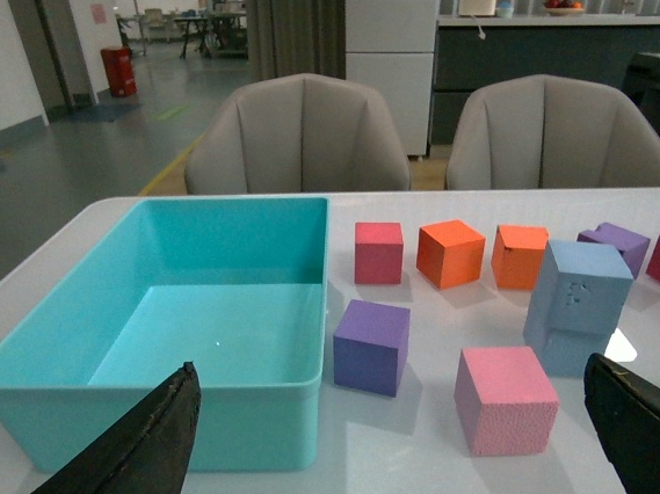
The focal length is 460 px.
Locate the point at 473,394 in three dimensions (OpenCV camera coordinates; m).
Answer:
(0.110, 0.114, 0.349)

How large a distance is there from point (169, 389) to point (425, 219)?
0.700 metres

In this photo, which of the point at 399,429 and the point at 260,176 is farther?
the point at 260,176

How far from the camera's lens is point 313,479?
0.348 m

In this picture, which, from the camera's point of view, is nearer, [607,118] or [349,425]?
[349,425]

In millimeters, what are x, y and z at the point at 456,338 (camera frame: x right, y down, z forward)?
(136, 98, 494)

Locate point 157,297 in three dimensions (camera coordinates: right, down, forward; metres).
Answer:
(-0.212, 0.062, 0.569)

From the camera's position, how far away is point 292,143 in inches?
41.25

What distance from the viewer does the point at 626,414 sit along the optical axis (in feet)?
0.278

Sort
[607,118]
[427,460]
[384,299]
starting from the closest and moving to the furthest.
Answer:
[427,460] → [384,299] → [607,118]

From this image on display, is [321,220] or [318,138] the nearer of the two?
[321,220]

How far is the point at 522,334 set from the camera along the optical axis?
49.4 centimetres

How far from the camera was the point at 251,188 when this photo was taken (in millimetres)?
1054

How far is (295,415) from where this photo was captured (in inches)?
12.24

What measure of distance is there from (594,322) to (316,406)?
10.06 inches

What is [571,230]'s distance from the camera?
71.2 cm

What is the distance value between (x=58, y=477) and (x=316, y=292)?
503 mm

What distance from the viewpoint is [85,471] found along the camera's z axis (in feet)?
0.221

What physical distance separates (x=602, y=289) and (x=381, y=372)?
199 mm

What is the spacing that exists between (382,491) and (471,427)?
0.281ft

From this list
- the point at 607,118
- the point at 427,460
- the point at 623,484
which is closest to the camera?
the point at 623,484

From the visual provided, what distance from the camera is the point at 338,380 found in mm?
425
